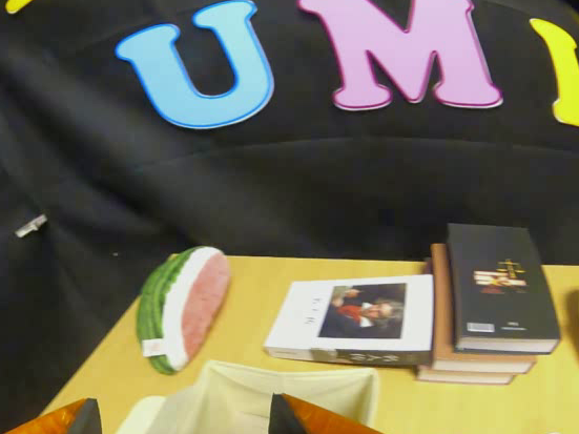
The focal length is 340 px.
Query: Is the spot at pixel (392, 182) nearer the camera than the spot at pixel (232, 419), or is it the reverse?
Result: Between the spot at pixel (392, 182) and the spot at pixel (232, 419), the one that comes first in depth is the spot at pixel (232, 419).
Query: What is the distance between the camera and the spot at pixel (88, 276)?
Result: The spot at pixel (88, 276) has a depth from the camera of 1.033 meters.
Query: how far is it the spot at pixel (90, 373) to the spot at pixel (15, 141)
Result: The spot at pixel (90, 373) and the spot at pixel (15, 141) are 0.854 meters apart.
Query: The spot at pixel (88, 276) is how far from the spot at pixel (464, 250)?
Result: The spot at pixel (464, 250) and the spot at pixel (88, 276) are 1.128 meters apart.
Query: The spot at pixel (464, 250) and the spot at pixel (182, 109): which one is nearer to the camera?
Result: Of the spot at pixel (464, 250) and the spot at pixel (182, 109), nearest the camera position is the spot at pixel (464, 250).
Query: Camera distance of the spot at pixel (15, 141)?
Result: The spot at pixel (15, 141) sits 0.815 meters from the camera.
Query: Measure the spot at pixel (232, 419) to the spot at pixel (182, 109), straight line.
Result: Measured in 3D, the distance from the spot at pixel (232, 419) to the spot at pixel (182, 109) is 0.720 meters.
